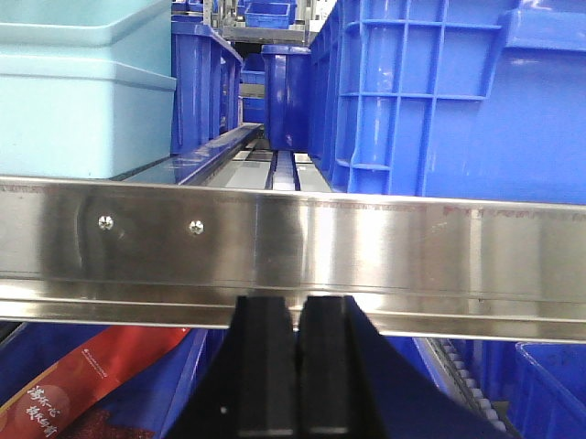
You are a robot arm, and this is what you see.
| depth at the point at 213,240 | 0.293 m |
| true distance the steel rail at 293,251 to the point at 213,240 | 0.052 m |
| the steel rail at 293,251 depth value | 0.292 m |
| distance from camera to the point at 269,199 | 0.279 m |
